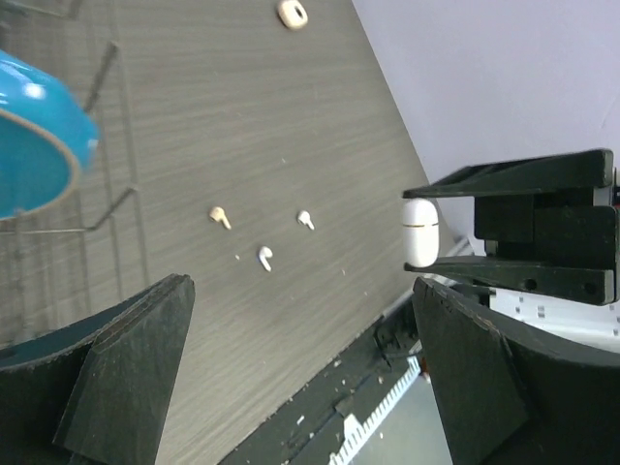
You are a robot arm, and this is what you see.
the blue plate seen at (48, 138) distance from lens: 20.6cm
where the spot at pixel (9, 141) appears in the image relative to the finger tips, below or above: above
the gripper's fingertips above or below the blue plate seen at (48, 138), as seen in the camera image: below
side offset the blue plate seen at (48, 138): left: 13.9cm
